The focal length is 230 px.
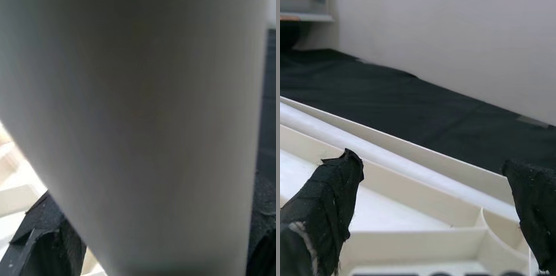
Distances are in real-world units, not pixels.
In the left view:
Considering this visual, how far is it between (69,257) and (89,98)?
0.166 feet

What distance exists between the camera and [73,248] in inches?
2.67

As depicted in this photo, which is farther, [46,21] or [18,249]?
[18,249]

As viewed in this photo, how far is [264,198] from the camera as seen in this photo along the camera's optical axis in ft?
0.219

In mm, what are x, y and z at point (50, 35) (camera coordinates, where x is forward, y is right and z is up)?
(35, -14, 16)

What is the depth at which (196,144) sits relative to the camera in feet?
0.147

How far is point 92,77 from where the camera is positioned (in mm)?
38

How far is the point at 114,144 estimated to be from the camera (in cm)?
4.4

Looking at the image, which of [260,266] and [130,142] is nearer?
[130,142]

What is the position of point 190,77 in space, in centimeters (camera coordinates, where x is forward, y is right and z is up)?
(3.9, 0.9, 1.0)

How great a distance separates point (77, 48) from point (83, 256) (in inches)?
2.57

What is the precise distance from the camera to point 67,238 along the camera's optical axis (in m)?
0.065

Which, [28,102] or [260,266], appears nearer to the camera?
[28,102]

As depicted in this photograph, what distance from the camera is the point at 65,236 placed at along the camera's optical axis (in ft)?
0.209

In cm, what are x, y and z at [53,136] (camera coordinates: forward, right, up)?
(4.6, -1.7, 0.0)

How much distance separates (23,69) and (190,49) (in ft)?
0.093

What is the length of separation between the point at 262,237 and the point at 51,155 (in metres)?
0.057

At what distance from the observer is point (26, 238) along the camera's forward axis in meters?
0.061

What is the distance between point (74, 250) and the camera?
0.068 m

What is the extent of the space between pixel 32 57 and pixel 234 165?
45 mm
